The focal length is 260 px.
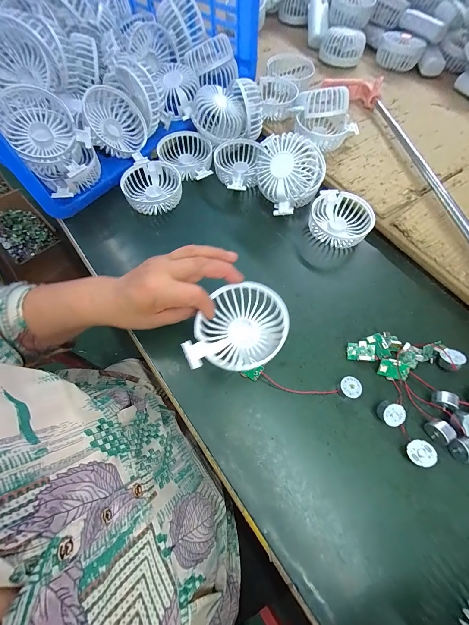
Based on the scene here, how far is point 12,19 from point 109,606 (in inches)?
23.86

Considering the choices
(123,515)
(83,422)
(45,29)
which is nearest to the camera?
(123,515)

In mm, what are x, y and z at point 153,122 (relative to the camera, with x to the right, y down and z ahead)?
(-127, -295, 410)

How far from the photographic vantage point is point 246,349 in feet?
0.90

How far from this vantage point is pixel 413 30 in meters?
0.56

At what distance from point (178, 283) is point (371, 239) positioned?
0.32 meters

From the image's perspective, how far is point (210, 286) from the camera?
265 millimetres

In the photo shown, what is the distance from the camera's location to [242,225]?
420mm

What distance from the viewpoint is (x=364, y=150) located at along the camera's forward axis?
0.46 meters

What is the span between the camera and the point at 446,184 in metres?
0.43

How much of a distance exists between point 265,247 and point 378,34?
0.57m

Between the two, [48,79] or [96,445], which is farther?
[48,79]

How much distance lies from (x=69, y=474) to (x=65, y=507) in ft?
0.09

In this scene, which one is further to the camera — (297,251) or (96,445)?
(297,251)

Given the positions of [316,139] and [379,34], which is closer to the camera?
[316,139]

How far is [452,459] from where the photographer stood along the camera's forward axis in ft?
0.89

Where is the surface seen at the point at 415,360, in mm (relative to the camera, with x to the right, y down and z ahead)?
(215, 58, 309)

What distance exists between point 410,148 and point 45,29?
567 millimetres

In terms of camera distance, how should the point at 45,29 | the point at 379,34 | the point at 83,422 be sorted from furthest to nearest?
the point at 379,34, the point at 45,29, the point at 83,422

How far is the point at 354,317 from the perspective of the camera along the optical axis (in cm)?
35.2

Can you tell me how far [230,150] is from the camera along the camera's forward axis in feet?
1.52

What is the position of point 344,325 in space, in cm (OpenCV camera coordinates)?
(14.6, 1.8, 34.6)

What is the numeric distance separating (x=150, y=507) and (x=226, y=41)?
71.0 cm
